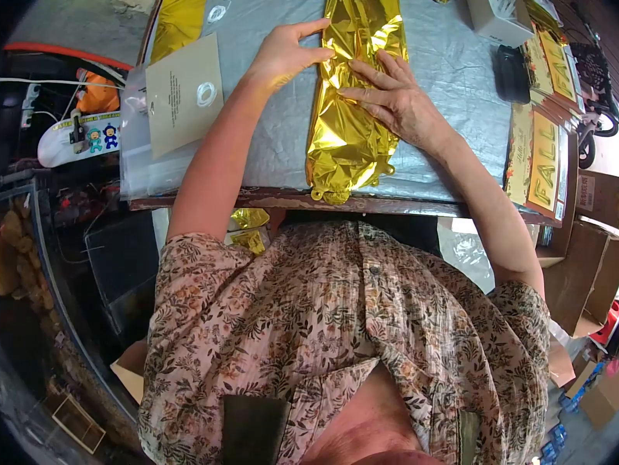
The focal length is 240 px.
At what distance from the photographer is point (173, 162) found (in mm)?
362

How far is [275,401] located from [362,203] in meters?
0.264

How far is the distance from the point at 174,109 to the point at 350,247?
37.8cm

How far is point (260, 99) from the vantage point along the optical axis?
0.804 ft

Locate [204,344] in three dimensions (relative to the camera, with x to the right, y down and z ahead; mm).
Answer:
(-94, 100, 182)

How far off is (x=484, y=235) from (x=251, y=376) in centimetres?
31.7

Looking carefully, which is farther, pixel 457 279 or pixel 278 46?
pixel 457 279

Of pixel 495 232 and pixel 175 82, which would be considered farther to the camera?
pixel 175 82

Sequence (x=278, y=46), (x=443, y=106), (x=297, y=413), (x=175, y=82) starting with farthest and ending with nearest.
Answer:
(x=175, y=82) → (x=443, y=106) → (x=278, y=46) → (x=297, y=413)

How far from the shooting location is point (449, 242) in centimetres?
103.9

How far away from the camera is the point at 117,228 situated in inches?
42.22

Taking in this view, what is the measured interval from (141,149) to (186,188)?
0.232 m

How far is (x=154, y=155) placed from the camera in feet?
1.176

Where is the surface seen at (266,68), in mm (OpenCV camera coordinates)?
(-51, -187, 223)

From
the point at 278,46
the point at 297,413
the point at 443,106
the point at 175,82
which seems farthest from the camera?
the point at 175,82

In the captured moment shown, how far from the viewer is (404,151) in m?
0.309

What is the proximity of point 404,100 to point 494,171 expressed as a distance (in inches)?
7.68

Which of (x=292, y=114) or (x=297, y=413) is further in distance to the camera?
(x=292, y=114)

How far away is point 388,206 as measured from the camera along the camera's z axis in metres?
0.320

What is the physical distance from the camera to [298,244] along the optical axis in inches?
14.86

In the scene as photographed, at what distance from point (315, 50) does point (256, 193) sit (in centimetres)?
22.7

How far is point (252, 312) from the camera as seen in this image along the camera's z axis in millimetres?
245

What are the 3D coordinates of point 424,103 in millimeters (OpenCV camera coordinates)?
(146, -165, 246)
